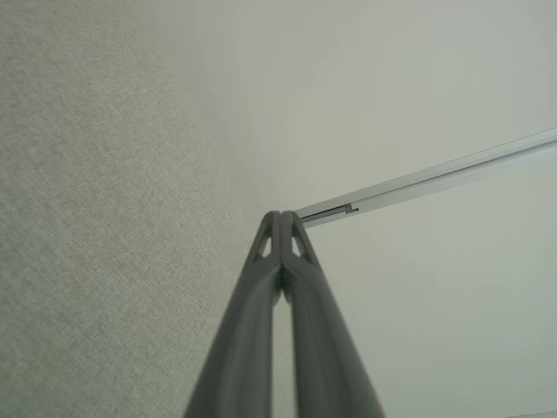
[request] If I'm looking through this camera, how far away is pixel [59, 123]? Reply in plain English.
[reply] The distance from the camera to pixel [59, 123] is 18.3 centimeters.
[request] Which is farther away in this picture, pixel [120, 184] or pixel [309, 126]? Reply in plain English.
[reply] Looking at pixel [120, 184] and pixel [309, 126], the one further back is pixel [309, 126].
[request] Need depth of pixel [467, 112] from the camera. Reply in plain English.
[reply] By my estimate, pixel [467, 112] is 53.7 centimeters from the camera.
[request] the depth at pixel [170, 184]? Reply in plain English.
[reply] In camera coordinates, pixel [170, 184] has a depth of 26.7 centimeters.
